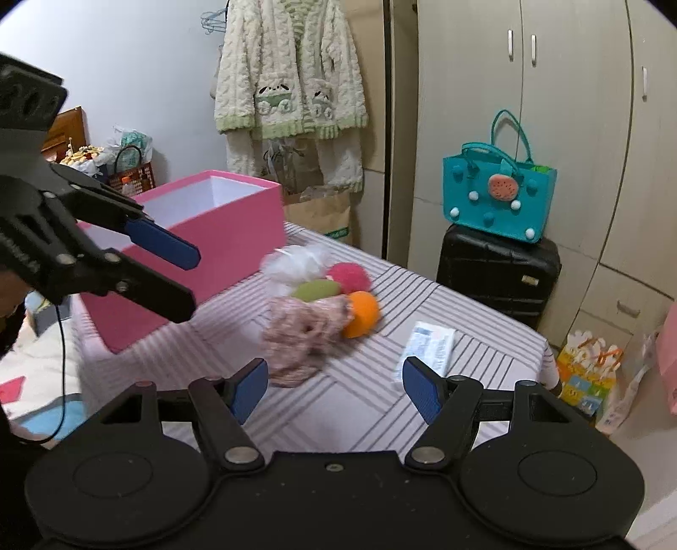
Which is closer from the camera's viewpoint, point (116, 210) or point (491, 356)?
point (116, 210)

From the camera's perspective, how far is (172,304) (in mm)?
135

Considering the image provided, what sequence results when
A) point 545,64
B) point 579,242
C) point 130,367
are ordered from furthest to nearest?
point 579,242 → point 545,64 → point 130,367

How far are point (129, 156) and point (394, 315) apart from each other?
1.354m

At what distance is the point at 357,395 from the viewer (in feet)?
0.860

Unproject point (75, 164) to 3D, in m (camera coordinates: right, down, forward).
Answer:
(-0.995, -0.499, 0.837)

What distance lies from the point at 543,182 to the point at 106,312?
89.6cm

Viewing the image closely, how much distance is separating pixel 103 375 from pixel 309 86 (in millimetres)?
1083

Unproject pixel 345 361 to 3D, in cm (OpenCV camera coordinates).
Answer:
(1.2, 6.4, 29.4)

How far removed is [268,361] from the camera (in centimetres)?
26.3

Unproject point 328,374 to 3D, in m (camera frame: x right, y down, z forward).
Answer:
(-0.005, 0.074, 0.282)

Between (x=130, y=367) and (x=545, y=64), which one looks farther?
(x=545, y=64)

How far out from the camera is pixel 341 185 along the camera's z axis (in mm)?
1304

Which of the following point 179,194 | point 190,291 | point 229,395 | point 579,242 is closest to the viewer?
point 229,395

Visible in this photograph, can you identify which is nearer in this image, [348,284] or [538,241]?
[348,284]

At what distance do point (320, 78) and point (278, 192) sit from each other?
2.847ft

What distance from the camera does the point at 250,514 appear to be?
0.131ft

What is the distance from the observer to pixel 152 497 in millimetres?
38

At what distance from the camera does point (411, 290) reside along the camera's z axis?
38.6cm

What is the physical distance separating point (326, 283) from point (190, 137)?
145.9cm

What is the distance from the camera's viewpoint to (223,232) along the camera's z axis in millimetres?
356

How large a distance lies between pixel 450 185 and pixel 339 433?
2.533 feet

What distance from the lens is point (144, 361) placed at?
29.0 centimetres
